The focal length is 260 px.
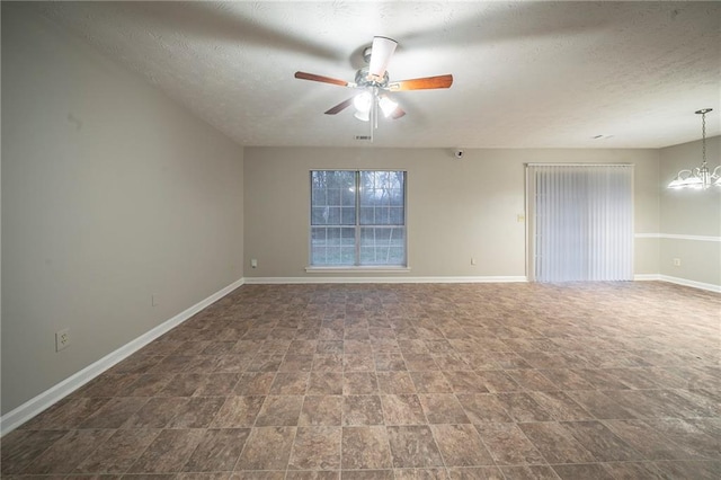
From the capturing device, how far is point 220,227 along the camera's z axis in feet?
13.3

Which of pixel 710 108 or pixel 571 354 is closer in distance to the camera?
pixel 571 354

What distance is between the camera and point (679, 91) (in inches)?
108

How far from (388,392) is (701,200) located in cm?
637

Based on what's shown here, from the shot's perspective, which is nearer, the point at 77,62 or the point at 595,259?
the point at 77,62

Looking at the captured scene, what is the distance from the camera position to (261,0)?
1.61 m

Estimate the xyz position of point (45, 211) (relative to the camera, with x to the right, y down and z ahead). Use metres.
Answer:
(-2.02, -0.18, 1.70)

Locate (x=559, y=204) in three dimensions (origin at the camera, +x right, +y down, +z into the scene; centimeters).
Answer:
(368, -66, 491)

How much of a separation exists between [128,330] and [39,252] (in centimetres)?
101

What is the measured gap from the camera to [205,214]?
3.62 metres

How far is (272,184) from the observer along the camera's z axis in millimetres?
4895

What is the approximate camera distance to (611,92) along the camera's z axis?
2.76m

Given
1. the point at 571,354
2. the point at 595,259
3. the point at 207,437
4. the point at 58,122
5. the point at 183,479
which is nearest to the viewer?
the point at 183,479

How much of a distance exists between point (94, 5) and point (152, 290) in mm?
2236

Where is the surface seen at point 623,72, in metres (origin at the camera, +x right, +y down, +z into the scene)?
(2.38, -1.51, 2.39)

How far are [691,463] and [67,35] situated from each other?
14.8ft

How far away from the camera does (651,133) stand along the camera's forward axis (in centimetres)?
408

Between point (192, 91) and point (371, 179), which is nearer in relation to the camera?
point (192, 91)

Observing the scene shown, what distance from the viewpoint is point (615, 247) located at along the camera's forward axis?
4980 mm

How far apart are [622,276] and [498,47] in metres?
5.34

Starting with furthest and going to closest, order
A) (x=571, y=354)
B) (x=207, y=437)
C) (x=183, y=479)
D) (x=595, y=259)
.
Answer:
1. (x=595, y=259)
2. (x=571, y=354)
3. (x=207, y=437)
4. (x=183, y=479)

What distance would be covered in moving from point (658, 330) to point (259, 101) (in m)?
5.03

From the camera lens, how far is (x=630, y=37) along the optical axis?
1.94 m
